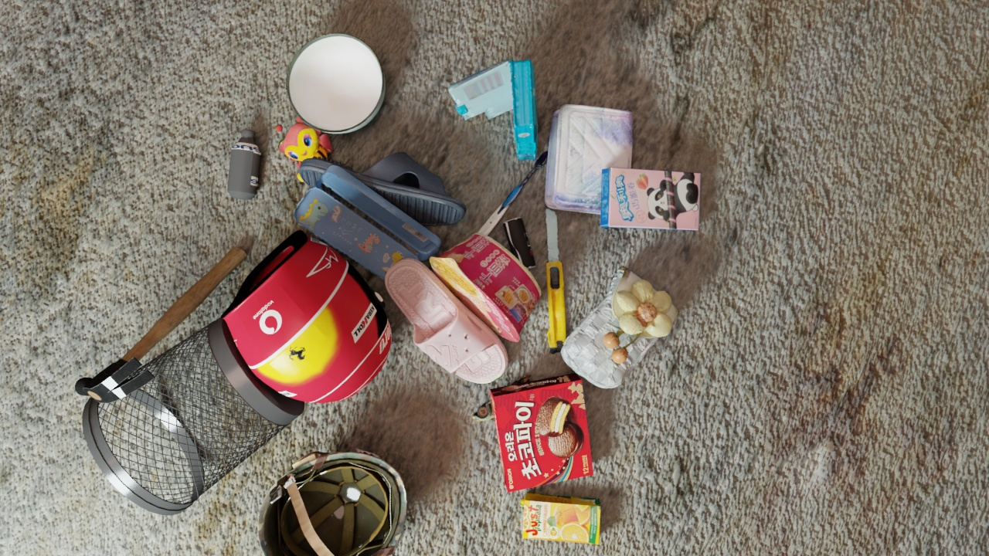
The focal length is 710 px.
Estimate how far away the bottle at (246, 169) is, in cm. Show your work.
Edge pixels: (247, 129), (242, 199)
Physical size ≈ 11.3 cm
Size in the image = sqrt((247 - 242)^2 + (199 - 129)^2) = 70 px
Depth = focal length * physical size / size in the image = 710 * 11.3 / 70 = 114.6 cm
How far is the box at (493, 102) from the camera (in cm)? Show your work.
Edge pixels: (521, 60), (521, 160)
Physical size ≈ 14.3 cm
Size in the image = 160 - 60 = 100 px
Depth = focal length * physical size / size in the image = 710 * 14.3 / 100 = 101.5 cm
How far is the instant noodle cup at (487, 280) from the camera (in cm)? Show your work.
Edge pixels: (444, 252), (521, 330)
Physical size ≈ 16.3 cm
Size in the image = sqrt((521 - 444)^2 + (330 - 252)^2) = 110 px
Depth = focal length * physical size / size in the image = 710 * 16.3 / 110 = 105.2 cm
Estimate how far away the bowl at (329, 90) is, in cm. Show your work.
Edge pixels: (335, 34), (335, 134)
Physical size ≈ 15.7 cm
Size in the image = 134 - 34 = 100 px
Depth = focal length * physical size / size in the image = 710 * 15.7 / 100 = 111.5 cm
